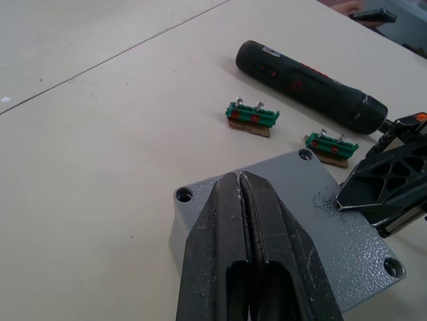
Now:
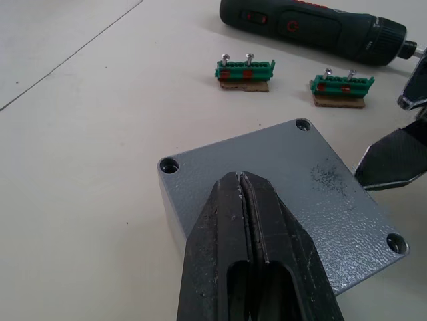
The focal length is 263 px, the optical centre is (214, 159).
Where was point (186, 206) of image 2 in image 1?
hidden
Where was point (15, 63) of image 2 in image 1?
[39, 61]
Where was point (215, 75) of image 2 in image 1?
[226, 113]
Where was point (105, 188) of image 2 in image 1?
[113, 199]
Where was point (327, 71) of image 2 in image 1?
[322, 131]
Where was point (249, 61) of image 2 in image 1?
[258, 108]
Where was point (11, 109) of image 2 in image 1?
[30, 104]
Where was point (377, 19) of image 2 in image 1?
[367, 96]
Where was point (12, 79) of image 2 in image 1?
[35, 76]
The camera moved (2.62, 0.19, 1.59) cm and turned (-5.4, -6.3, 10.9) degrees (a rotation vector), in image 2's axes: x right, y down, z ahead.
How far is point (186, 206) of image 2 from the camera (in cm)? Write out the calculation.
In image 1: hidden, so can't triangulate
Estimated depth ≈ 10.2 cm
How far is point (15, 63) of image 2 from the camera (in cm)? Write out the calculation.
In image 1: (39, 61)
Lens distortion: too large to triangulate
Estimated depth ≈ 21.9 cm
